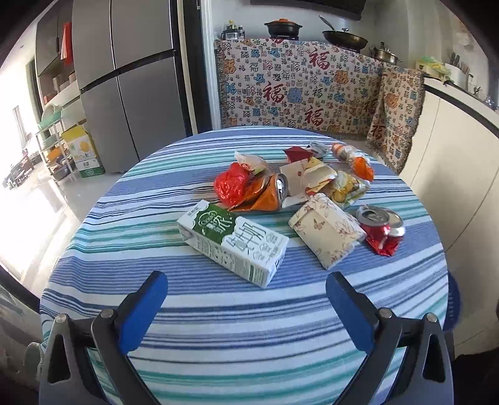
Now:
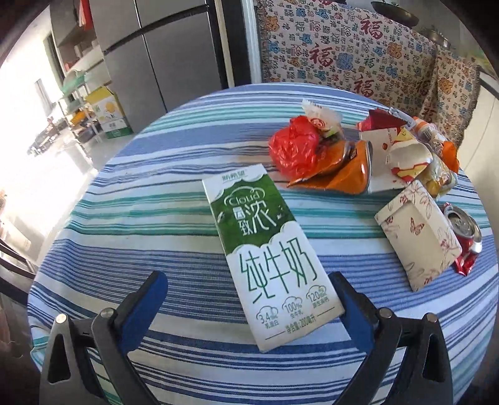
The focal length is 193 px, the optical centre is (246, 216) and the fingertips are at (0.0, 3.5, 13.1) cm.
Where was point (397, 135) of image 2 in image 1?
[307, 164]
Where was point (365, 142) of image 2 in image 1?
[275, 174]
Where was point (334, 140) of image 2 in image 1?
[260, 175]
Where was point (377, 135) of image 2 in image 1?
[293, 167]
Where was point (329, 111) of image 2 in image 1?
[252, 156]
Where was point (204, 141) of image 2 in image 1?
[171, 184]
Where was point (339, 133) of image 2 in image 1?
[266, 169]
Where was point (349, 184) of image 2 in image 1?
[265, 205]
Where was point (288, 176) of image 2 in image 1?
[227, 205]
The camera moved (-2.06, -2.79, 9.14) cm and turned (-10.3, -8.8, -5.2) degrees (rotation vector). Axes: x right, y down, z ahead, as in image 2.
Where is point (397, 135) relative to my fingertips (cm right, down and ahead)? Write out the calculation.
Match in image 1: (307, 164)
Lens distortion: too large to triangulate
Depth by eye: about 14.4 cm
Right of the camera: about 15.9 cm
Down from the camera: about -8.6 cm
Offset = (right, down, depth) - fingertips = (15.9, -8.6, 14.4) - (0.0, 3.5, 13.1) = (15.9, -12.1, 1.3) cm
Is that point where the fingertips would close? no
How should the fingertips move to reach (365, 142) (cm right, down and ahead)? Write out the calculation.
Match in image 1: (275, 174)
Lens distortion: too large to triangulate
Depth by eye: about 13.6 cm
Right of the camera: about 10.4 cm
Down from the camera: about -6.5 cm
Offset = (right, down, depth) - fingertips = (10.4, -6.5, 13.6) - (0.0, 3.5, 13.1) = (10.4, -10.0, 0.5) cm
Is that point where the fingertips would close? no
